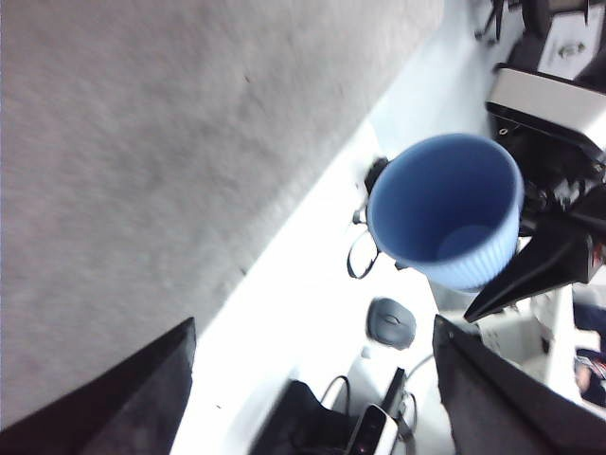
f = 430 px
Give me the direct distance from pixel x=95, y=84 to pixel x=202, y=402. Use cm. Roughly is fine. 24 centimeters.
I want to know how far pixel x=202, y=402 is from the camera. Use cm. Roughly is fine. 33 centimeters.
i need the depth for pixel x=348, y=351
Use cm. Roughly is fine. 50 centimeters.
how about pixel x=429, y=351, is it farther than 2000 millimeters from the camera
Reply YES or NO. NO.
